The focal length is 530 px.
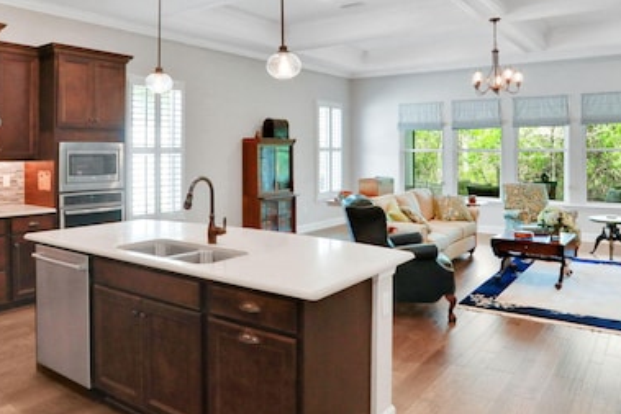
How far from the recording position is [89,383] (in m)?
3.06

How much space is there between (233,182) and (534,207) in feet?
14.3

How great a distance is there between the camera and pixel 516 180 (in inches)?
354

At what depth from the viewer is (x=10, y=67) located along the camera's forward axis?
4.63 metres

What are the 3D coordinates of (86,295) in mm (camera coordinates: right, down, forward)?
(-1281, 499, 3012)

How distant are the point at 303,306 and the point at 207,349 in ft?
1.96

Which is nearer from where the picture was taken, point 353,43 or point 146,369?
point 146,369

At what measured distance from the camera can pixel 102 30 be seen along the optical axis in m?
5.61

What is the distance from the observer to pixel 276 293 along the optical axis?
224 cm

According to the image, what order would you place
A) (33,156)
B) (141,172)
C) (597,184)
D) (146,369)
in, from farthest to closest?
(597,184) > (141,172) > (33,156) > (146,369)

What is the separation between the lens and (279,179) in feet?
26.1

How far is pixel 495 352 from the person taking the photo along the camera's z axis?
4.01 m

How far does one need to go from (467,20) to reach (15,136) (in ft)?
16.5

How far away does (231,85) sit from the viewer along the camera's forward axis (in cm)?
733

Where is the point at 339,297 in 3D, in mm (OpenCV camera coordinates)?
(124, 391, 2442)

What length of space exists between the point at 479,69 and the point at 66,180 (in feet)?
22.4

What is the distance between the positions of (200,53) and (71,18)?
185 cm

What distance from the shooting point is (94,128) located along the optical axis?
5.09 metres

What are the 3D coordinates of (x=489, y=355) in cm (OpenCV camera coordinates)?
(122, 101, 395)

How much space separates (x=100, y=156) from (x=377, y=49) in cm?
601

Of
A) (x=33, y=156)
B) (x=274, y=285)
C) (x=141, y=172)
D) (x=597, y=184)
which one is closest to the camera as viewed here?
(x=274, y=285)

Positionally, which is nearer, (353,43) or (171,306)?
(171,306)

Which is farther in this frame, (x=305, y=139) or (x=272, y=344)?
(x=305, y=139)
